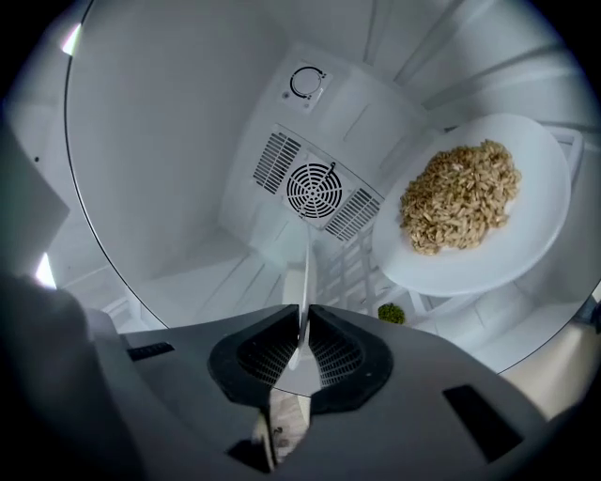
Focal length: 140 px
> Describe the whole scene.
A wide-angle camera looks into a pale, box-like compartment that resembles a small fridge, with a round fan grille and slotted vents on its back wall. A white plate holding a heap of brown, grain-like food sits on the right, and a small green item lies near it. The dark and grey parts of the gripper fill the bottom of the view.
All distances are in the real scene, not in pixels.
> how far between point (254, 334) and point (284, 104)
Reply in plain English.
approx 0.244 metres
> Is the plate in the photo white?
Yes, it's white.
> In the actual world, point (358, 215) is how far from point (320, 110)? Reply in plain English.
It's about 0.157 metres.
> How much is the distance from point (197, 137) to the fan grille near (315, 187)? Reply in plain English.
I'd say 0.158 metres.
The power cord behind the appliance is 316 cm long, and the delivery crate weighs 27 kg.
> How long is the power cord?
The power cord is 316 cm long.
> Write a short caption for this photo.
A gripper reaches into a pale compartment holding a plate of brown, grain-like food.
